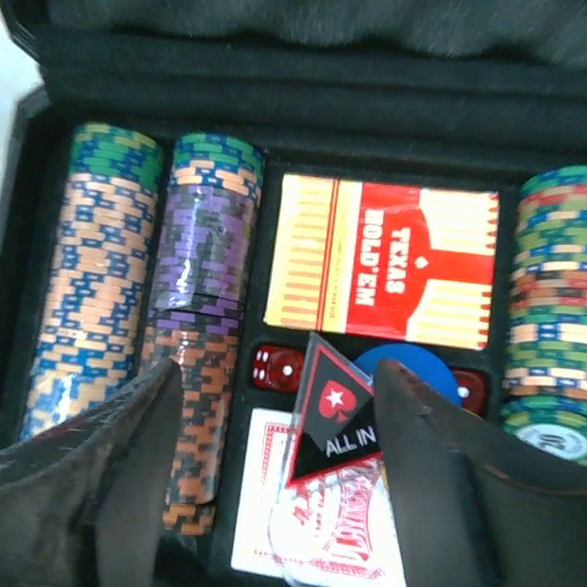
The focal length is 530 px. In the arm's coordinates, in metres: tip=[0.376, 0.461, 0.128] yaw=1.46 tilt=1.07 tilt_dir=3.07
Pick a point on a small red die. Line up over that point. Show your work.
Small red die: at (278, 361)
Going straight down, the gripper lands at: (297, 379)
Gap right in the image ≈ -0.008 m
Gap up in the image ≈ 0.008 m
Image right, in the arm's axes = (cos(yaw), sin(yaw)) = (cos(1.46), sin(1.46)) = (0.111, 0.994)
Image up, in the arm's axes = (-sin(yaw), cos(yaw)) = (-0.994, 0.111)
Move = gap right × image right + gap up × image up = -0.008 × (0.111, 0.994) + 0.008 × (-0.994, 0.111) = (-0.009, -0.007) m
Goal = tip + move = (0.376, 0.461) + (-0.009, -0.007) = (0.367, 0.454) m
Length of the move = √((-0.009)² + (-0.007)²) = 0.011 m
Lined up before the move (within 0.02 m)? 0.011 < 0.02, so yes
